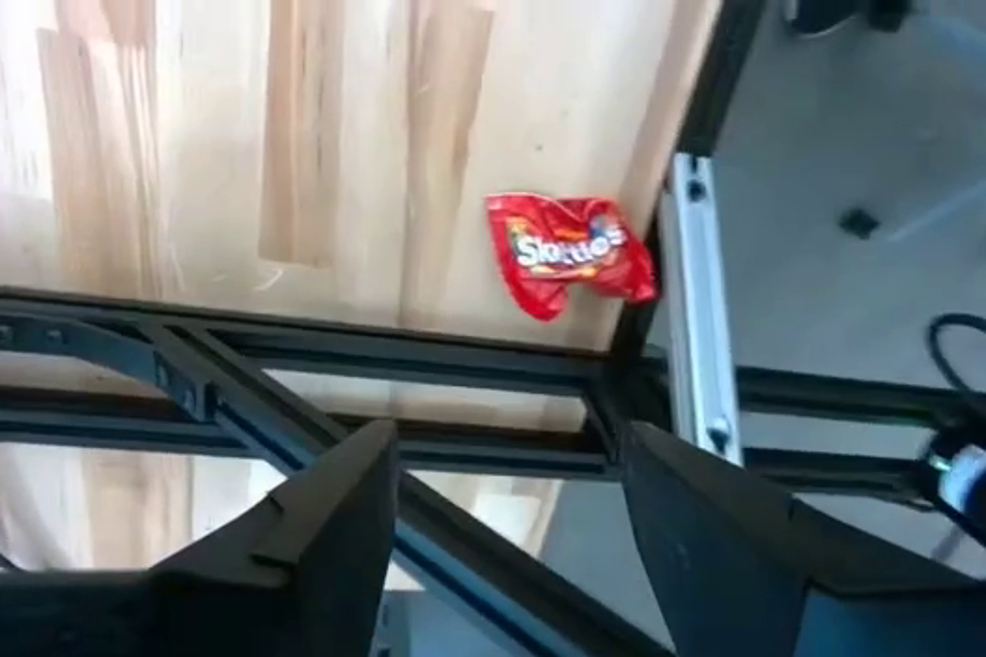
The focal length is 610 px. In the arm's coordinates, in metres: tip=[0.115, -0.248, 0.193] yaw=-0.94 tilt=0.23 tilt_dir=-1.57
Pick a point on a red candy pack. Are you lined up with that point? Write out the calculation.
Red candy pack: at (566, 243)
Going straight down, the gripper lands at: (403, 190)
Gap right in the image ≈ 0.075 m
Gap up in the image ≈ -0.023 m
Image right, in the arm's axes = (cos(yaw), sin(yaw)) = (cos(-0.94), sin(-0.94)) = (0.590, -0.808)
Image up, in the arm's axes = (-sin(yaw), cos(yaw)) = (0.808, 0.590)
Move = gap right · image right + gap up · image up = 0.075 · (0.590, -0.808) + (-0.023) · (0.808, 0.590) = (0.026, -0.074) m
Goal = tip + move = (0.115, -0.248) + (0.026, -0.074) = (0.141, -0.322) m
Distance to move = √(0.026² + (-0.074)²) = 0.078 m
Lined up (within 0.02 m)? 0.078 ≥ 0.02, so no
